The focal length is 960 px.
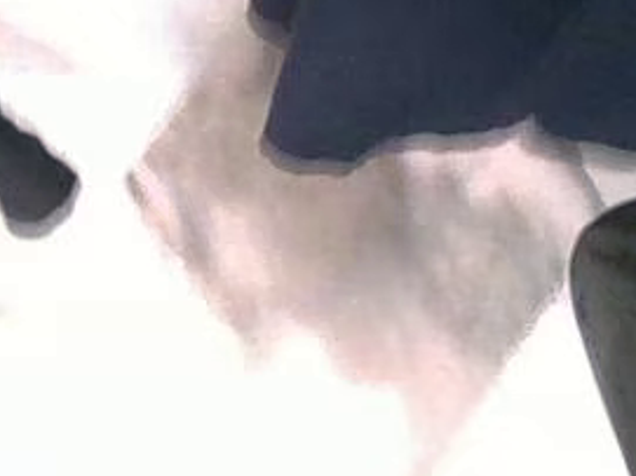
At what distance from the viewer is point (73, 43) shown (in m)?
0.707

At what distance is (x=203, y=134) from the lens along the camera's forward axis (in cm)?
69.6

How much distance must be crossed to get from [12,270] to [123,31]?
7.94 inches

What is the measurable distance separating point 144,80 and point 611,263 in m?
0.640

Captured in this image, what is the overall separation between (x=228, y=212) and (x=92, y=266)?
0.105 meters

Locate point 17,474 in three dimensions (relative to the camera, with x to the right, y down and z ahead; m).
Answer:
(-0.202, 0.160, 0.627)

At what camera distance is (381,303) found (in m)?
0.672

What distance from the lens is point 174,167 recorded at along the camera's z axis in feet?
2.260

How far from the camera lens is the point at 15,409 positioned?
63.7cm

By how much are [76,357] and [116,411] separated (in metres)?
0.047

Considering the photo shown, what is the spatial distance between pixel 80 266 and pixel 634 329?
607 mm

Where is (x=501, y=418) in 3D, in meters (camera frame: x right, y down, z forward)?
(0.120, 0.121, 0.658)

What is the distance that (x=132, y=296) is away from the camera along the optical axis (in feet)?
2.174

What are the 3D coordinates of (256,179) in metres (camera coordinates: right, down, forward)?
(-0.046, -0.042, 0.690)

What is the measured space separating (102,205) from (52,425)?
0.520ft

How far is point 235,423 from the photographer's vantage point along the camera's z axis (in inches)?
25.40

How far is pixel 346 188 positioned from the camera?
692 mm

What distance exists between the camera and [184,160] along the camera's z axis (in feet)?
2.264
